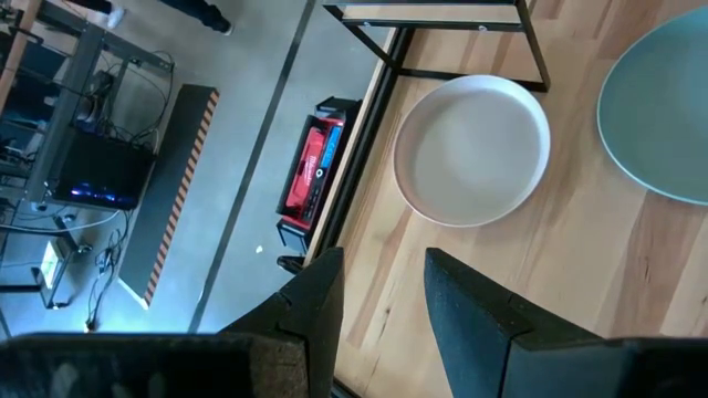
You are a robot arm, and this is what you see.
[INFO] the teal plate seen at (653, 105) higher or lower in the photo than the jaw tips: Higher
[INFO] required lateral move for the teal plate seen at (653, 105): Right
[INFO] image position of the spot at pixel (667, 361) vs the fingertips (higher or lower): Lower
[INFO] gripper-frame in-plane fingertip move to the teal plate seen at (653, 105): Right 27.7 cm, up 2.6 cm
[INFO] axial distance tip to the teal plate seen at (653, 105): 26.0 cm
